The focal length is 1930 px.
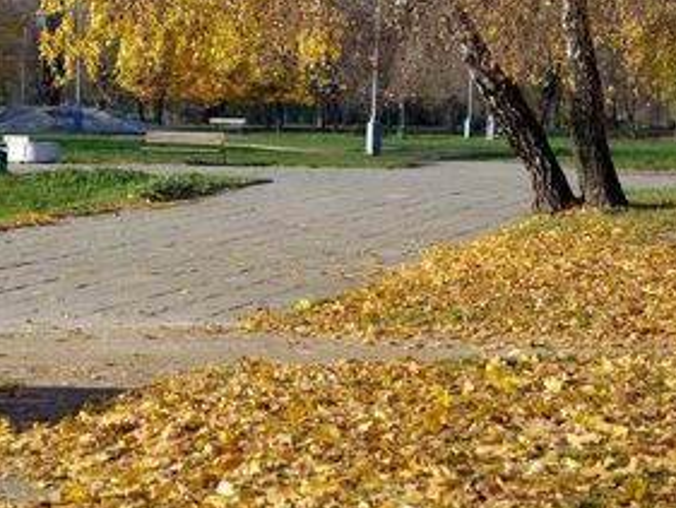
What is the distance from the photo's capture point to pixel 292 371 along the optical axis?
1144 centimetres

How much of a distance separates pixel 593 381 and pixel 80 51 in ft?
66.7

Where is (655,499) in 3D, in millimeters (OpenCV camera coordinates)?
(1139, 881, 7047)

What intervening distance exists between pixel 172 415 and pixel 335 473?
2.27 m

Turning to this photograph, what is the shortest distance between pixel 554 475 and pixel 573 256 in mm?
12036

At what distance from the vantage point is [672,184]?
35388 mm

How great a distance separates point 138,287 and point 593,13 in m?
6.28

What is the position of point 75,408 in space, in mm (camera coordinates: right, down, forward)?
(-1537, 904, 11264)

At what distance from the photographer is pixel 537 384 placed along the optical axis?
1000cm

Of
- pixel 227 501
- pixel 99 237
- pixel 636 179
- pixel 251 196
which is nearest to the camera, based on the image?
pixel 227 501

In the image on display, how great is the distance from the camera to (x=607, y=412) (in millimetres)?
8875

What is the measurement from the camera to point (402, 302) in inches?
651

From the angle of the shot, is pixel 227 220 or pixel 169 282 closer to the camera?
pixel 169 282

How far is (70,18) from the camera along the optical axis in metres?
28.7

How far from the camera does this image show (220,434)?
9.17m

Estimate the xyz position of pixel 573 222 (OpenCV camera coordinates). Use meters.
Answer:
(2.85, -0.38, 23.52)

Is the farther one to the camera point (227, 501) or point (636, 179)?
point (636, 179)

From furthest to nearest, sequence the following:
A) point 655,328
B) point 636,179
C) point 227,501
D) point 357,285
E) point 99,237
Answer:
1. point 636,179
2. point 99,237
3. point 357,285
4. point 655,328
5. point 227,501

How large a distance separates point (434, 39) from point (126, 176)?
14.9 meters

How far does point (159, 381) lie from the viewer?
11.7m

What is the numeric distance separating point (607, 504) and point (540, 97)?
53.3m

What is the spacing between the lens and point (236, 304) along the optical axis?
17.7 metres

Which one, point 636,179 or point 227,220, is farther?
point 636,179
